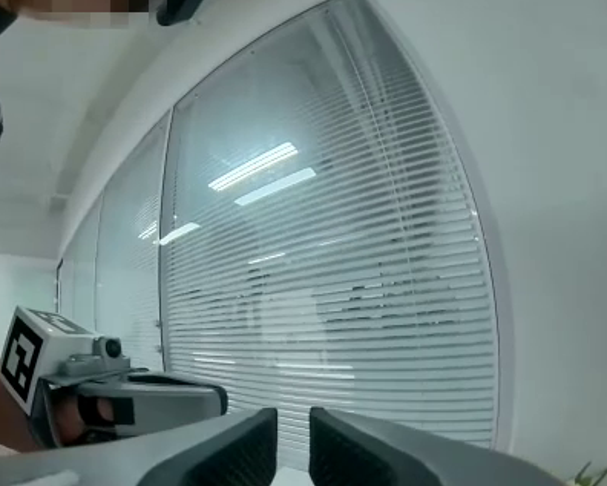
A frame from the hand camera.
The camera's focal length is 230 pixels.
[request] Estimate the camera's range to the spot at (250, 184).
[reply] 753 mm
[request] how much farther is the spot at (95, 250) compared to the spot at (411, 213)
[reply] 1006 mm
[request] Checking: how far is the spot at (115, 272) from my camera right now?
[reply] 1204 mm
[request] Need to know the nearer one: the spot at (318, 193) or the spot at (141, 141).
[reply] the spot at (318, 193)
